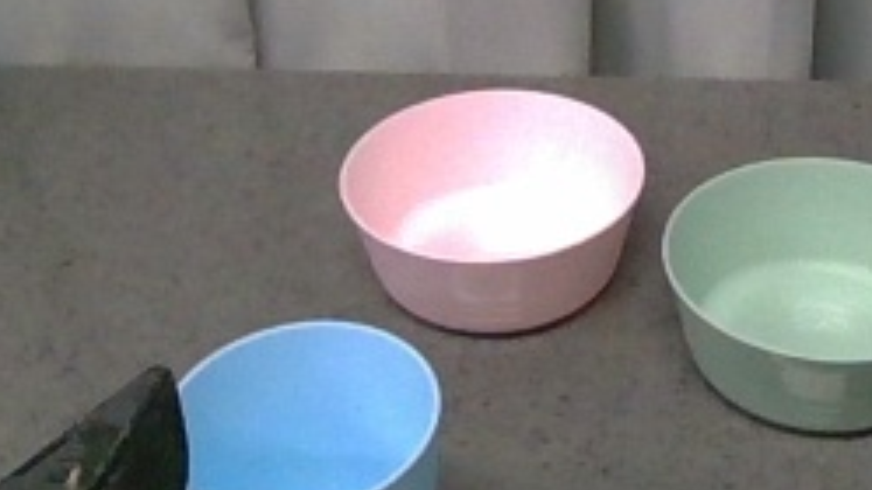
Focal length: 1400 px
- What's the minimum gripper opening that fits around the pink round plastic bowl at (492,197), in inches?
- 4 in or so.
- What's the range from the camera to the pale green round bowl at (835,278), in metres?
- That's 0.55 m.
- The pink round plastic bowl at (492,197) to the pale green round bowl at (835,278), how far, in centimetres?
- Estimated: 15 cm.
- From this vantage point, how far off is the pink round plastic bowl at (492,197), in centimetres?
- Looks like 60 cm.
